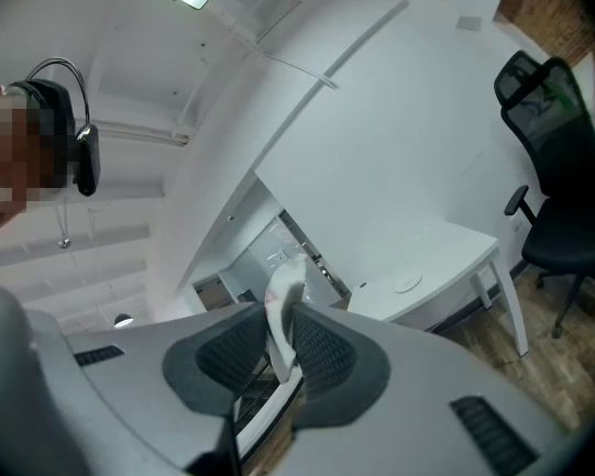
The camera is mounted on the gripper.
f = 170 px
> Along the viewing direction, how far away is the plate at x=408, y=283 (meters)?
0.743 m.
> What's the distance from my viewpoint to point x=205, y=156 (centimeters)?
173.1 cm.
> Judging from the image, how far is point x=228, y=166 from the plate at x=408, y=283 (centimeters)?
183.0 cm.
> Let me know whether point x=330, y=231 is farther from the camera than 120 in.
No.
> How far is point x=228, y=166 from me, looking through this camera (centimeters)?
159.3 cm.
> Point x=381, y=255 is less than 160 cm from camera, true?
Yes.
